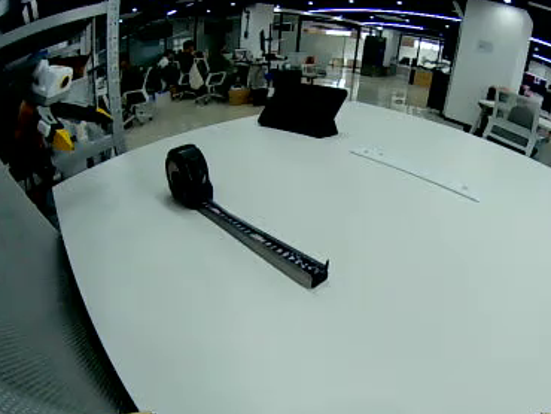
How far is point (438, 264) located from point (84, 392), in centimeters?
39.3 cm.
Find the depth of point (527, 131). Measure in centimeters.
215.6 cm.
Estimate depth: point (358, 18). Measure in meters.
5.809 m.
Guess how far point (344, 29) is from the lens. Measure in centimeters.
588.9 cm.
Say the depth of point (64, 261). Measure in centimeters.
39.1 cm.
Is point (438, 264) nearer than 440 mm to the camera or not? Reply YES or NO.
YES.
